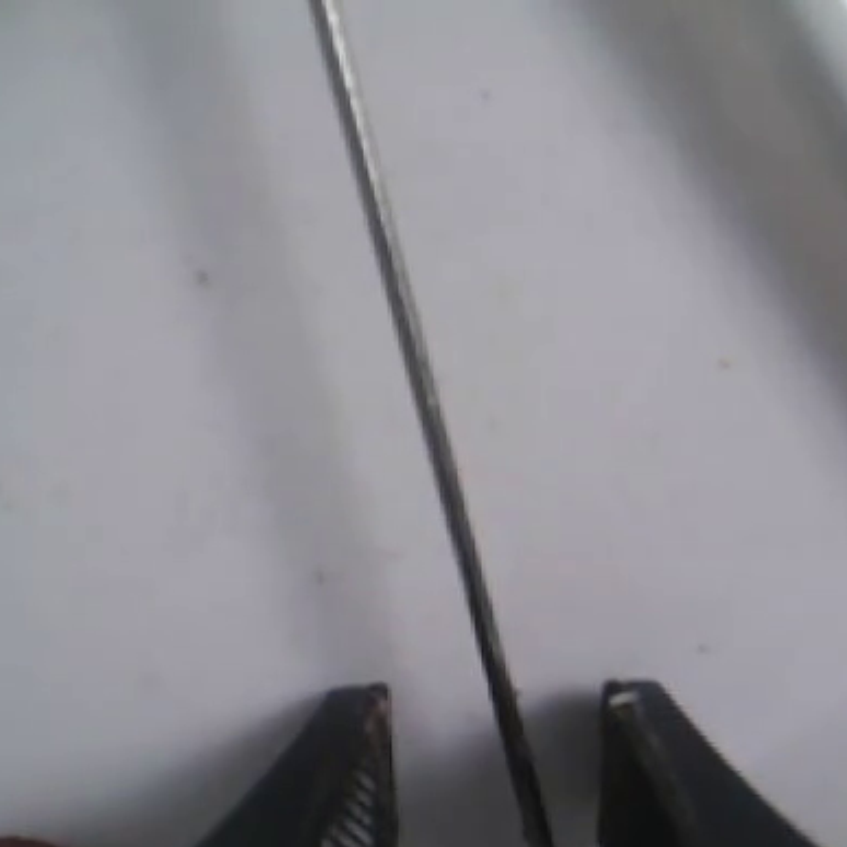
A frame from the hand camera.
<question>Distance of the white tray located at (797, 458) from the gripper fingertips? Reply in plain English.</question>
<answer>Looks like 47 mm.</answer>
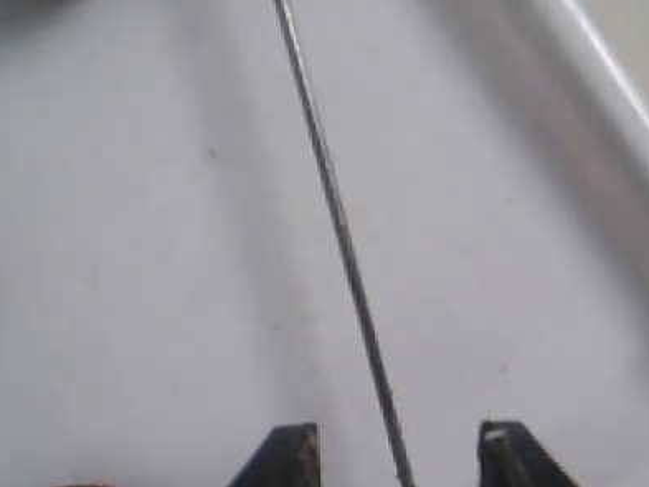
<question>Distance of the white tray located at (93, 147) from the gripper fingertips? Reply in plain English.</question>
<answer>Looks like 77 mm.</answer>
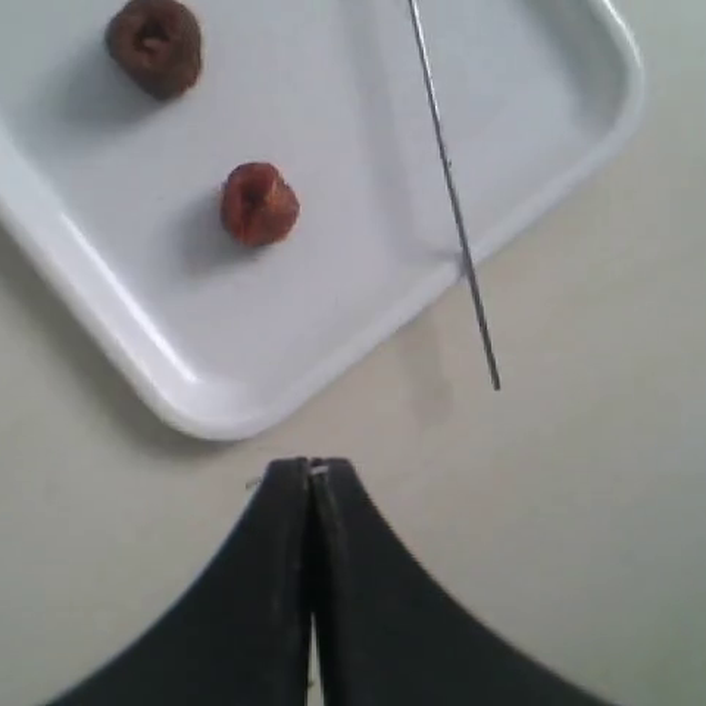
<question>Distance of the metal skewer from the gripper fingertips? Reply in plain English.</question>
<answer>Looks like 168 mm.</answer>
